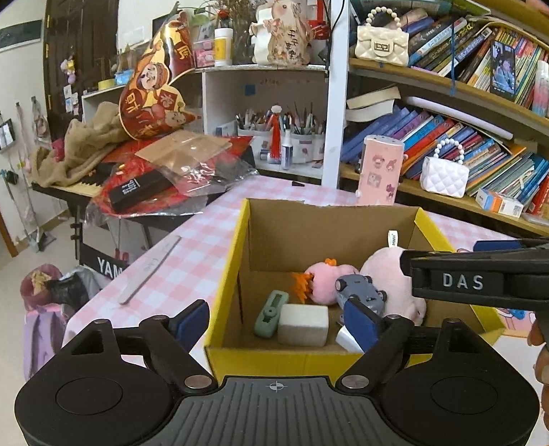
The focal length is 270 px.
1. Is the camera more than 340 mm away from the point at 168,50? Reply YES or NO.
YES
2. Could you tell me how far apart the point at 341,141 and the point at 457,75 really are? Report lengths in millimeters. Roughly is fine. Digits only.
373
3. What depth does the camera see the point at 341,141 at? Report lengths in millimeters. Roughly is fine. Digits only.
604
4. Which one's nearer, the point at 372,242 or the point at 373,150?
point at 372,242
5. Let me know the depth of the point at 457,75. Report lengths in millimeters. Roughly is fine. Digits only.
480
